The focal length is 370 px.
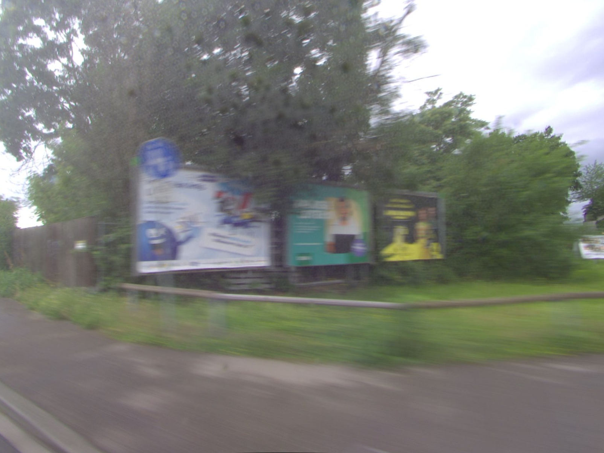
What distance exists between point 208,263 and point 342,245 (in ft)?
16.0

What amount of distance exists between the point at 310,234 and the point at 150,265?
497 centimetres

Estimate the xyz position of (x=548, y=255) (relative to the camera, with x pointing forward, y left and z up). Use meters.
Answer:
(13.37, -8.54, -0.97)

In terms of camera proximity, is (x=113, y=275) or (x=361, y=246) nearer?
(x=113, y=275)

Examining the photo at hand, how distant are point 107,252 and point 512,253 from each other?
13.9 m

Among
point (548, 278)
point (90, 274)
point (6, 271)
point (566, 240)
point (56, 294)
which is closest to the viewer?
point (56, 294)

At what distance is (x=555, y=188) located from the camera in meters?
15.0

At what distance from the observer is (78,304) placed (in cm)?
705

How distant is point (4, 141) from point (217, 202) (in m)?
21.5

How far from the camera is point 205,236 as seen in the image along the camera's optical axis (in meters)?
9.54

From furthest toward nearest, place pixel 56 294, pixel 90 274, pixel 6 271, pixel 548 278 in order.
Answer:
pixel 548 278 > pixel 6 271 > pixel 90 274 > pixel 56 294

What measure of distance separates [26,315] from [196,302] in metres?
3.48

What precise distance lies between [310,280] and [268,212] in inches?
149

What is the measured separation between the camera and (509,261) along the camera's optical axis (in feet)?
48.7

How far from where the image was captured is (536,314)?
23.2 ft

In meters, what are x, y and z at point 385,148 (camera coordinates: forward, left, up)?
(10.79, -2.38, 2.14)

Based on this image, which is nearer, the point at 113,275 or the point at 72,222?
the point at 113,275

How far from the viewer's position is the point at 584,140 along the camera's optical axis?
1633 centimetres

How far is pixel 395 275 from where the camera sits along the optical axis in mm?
13329

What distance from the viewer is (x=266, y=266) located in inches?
417

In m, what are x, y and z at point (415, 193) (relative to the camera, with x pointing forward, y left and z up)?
(15.06, -4.50, 1.24)

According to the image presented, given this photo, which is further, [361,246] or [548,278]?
[548,278]

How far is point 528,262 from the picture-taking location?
620 inches
